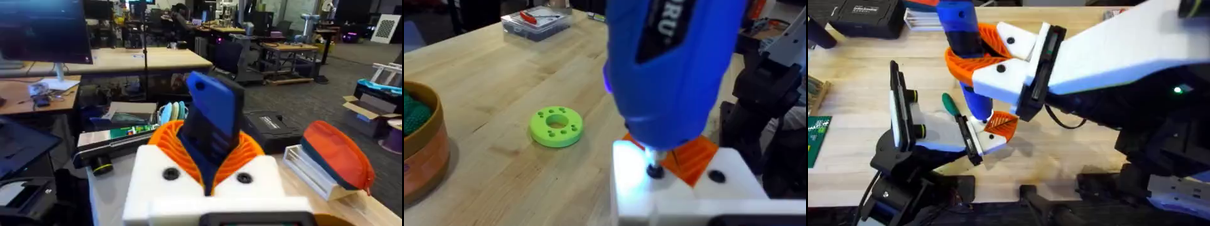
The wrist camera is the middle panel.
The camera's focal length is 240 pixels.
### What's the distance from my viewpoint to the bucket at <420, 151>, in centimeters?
Approximately 24.6 centimeters.

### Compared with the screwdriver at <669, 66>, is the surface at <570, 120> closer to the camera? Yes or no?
no

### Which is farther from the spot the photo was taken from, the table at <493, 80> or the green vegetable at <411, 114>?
The table lies farther out.

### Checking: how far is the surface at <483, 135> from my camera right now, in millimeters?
Around 376 millimeters.

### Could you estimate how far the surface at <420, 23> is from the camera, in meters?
Looks like 2.714 meters.

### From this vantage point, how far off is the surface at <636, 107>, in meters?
Maybe 0.115 meters.

